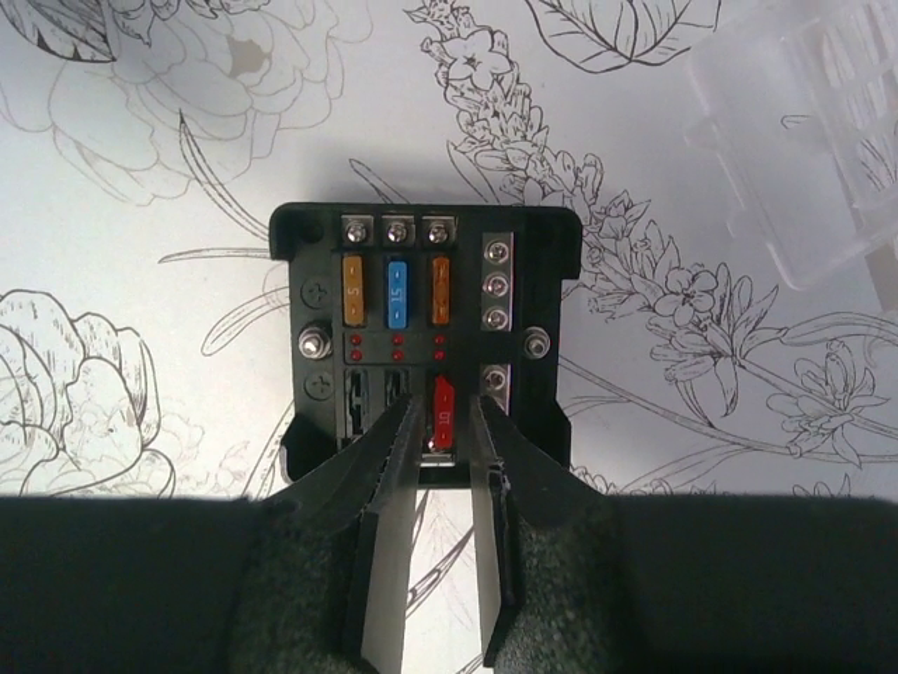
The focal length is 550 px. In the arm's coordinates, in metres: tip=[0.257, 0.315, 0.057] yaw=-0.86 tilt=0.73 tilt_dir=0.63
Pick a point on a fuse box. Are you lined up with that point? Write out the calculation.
Fuse box: at (425, 337)
Going straight down, the gripper lands at: (430, 390)
Offset right in the picture ≈ -0.001 m
Offset up in the picture ≈ 0.016 m
Picture right, in the arm's axes = (cos(yaw), sin(yaw)) = (cos(-0.86), sin(-0.86)) = (0.652, -0.758)
Picture up, in the arm's axes = (-sin(yaw), cos(yaw)) = (0.758, 0.652)
Move = offset right · picture right + offset up · picture up = -0.001 · (0.652, -0.758) + 0.016 · (0.758, 0.652) = (0.011, 0.011) m
Target = tip + move = (0.257, 0.315) + (0.011, 0.011) = (0.268, 0.326) m
Length of the move = √(0.011² + 0.011²) = 0.016 m
Lined up (within 0.02 m)? 0.016 < 0.02, so yes
